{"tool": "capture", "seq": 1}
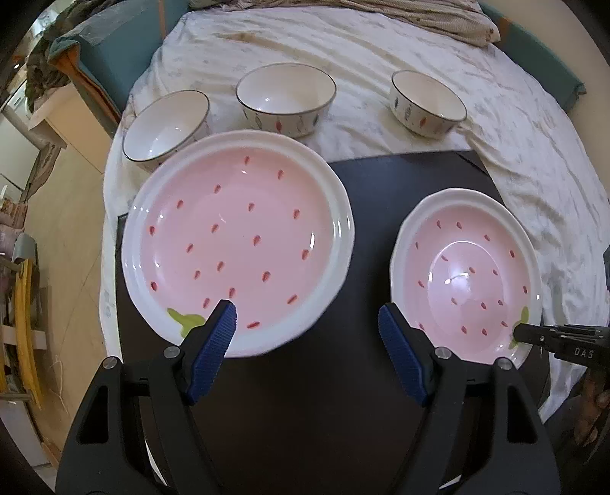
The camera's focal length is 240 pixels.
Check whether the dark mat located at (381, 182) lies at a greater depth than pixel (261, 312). yes
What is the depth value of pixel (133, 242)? 6.5 in
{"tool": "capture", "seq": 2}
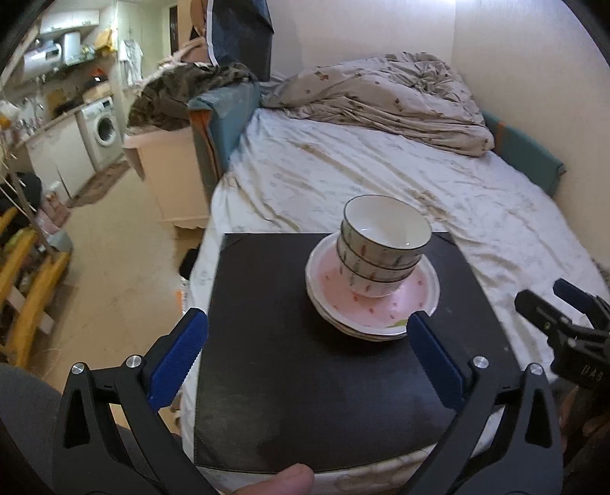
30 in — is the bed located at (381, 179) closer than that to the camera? yes
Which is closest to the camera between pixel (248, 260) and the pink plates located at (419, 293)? the pink plates located at (419, 293)
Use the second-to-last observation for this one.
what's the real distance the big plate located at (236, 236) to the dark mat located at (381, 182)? 6.0 in
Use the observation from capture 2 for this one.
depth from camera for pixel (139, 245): 39.8 in
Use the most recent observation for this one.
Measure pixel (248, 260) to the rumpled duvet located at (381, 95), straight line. 40.3 in
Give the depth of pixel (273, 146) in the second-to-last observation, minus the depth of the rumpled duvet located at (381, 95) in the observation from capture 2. -28.3 in
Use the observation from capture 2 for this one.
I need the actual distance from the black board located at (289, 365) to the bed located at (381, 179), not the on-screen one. 20.4 in
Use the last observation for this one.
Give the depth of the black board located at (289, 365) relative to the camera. 10.3 in
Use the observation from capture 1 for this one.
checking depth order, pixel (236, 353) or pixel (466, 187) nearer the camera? pixel (236, 353)
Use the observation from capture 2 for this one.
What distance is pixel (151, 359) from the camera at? 2.5 in
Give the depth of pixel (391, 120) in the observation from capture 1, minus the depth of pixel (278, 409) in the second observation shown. 1.8 in
